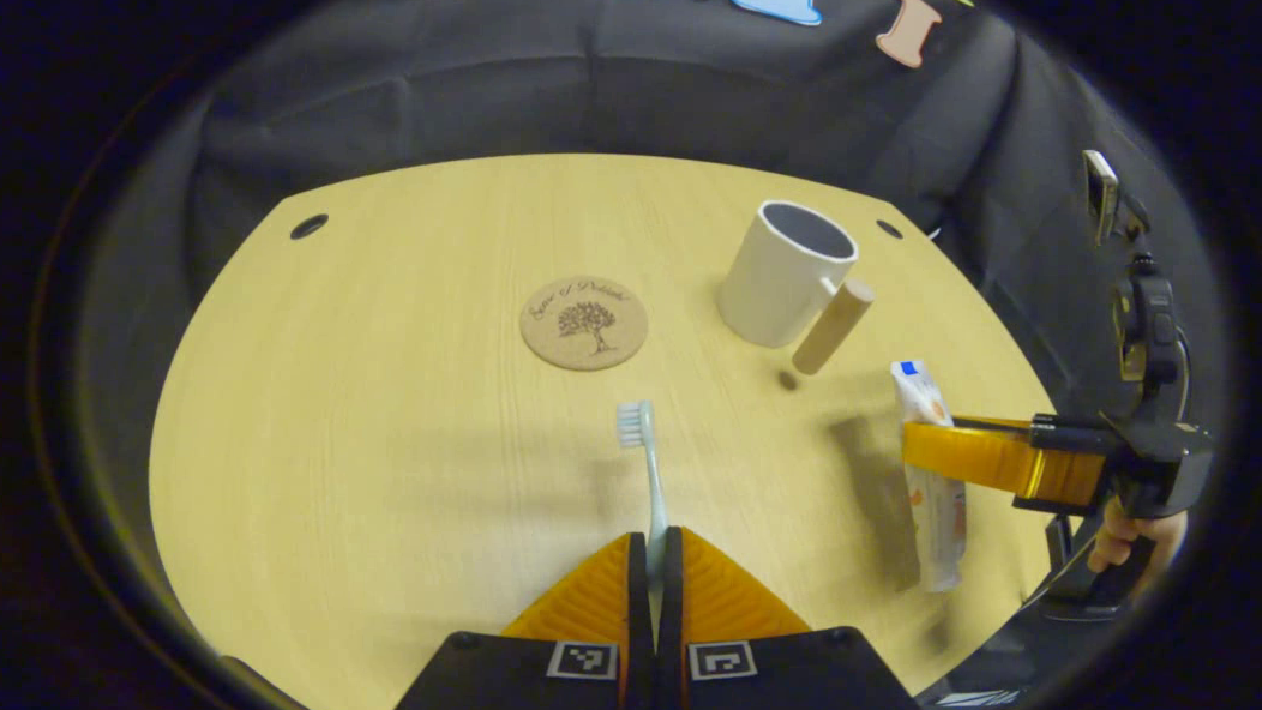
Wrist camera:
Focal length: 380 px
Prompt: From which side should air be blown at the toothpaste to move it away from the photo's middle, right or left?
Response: left

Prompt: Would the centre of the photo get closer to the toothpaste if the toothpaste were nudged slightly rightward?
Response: no

